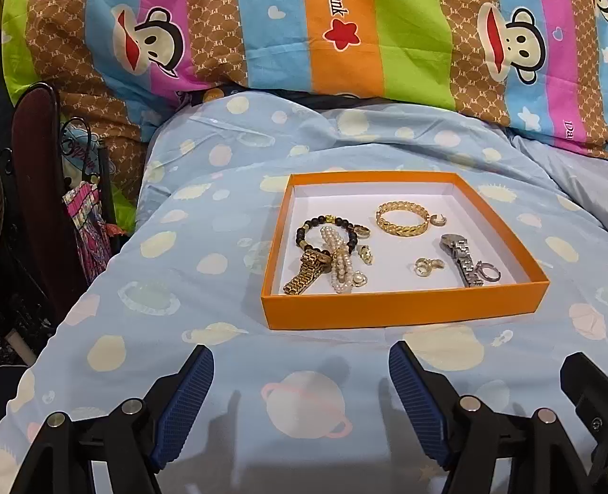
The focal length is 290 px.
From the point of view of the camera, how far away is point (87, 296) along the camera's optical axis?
23.0 centimetres

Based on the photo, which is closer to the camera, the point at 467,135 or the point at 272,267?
the point at 272,267

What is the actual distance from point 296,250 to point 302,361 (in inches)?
4.57

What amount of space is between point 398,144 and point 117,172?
563 mm

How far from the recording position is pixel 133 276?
9.75 inches

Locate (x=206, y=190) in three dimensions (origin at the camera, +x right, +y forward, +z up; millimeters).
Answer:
(-139, 398, 83)

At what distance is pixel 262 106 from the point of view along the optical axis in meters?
0.528

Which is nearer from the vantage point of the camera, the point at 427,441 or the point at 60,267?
the point at 427,441

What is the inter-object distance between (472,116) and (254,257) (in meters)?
0.530

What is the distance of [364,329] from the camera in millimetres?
178

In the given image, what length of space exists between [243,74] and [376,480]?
634 millimetres

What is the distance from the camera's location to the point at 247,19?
0.436m

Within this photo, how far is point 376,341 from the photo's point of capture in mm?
169

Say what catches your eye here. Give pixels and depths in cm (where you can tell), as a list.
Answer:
- striped monkey-print pillow (323, 31): 43.2 cm
- silver watch (463, 256): 21.9 cm
- black bead bracelet (352, 237)
- gold watch (306, 275): 22.3 cm
- orange box (403, 308): 16.9 cm
- gold bangle (403, 218)

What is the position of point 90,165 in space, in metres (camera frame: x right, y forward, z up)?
(-0.368, 0.393, 0.149)

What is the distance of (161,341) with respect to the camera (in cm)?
18.1

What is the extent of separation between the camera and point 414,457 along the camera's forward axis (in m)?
0.107
